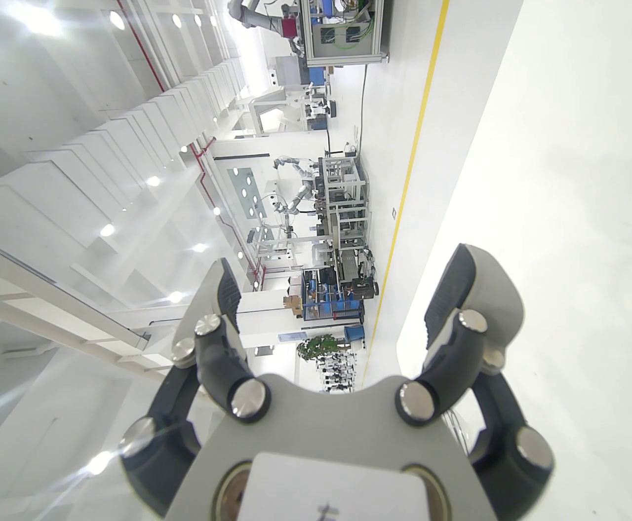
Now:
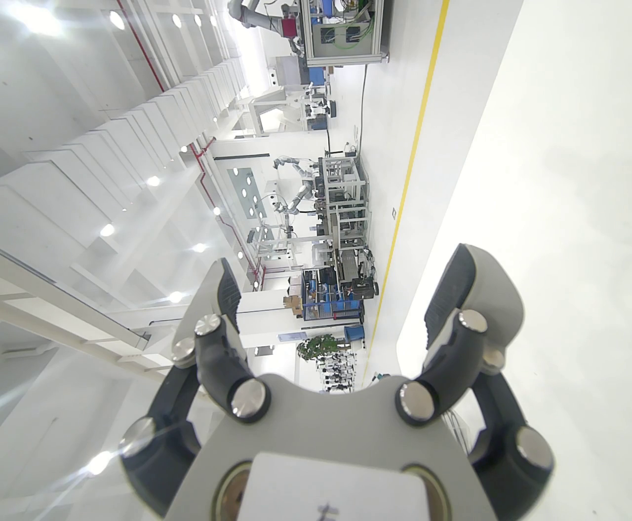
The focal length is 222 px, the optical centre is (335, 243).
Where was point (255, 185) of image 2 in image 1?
[254, 185]
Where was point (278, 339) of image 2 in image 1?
[278, 339]
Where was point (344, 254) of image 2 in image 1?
[344, 254]
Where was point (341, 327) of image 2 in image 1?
[341, 327]
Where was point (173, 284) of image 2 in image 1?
[173, 284]
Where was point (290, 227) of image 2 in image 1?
[290, 227]
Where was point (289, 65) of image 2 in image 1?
[289, 65]
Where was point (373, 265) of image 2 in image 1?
[373, 265]
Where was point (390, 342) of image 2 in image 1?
[390, 342]
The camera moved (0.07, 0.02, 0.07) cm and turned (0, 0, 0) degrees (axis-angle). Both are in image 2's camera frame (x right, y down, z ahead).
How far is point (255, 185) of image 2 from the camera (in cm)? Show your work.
In image 1: (254, 185)
Lens distortion: small
With the camera's turn undone = (254, 185) rotated by (0, 0, 0) degrees = (254, 185)
Parallax in x = 254 - 255 = -1 px, too small to triangulate
Depth by eye ≈ 676.2 cm
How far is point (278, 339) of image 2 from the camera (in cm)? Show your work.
In image 1: (278, 339)
Lens distortion: small
With the camera's turn undone = (278, 339) rotated by (0, 0, 0) degrees = (278, 339)
Parallax in x = 278 - 278 = 0 px, too small to triangulate
Depth by eye ≈ 607.2 cm
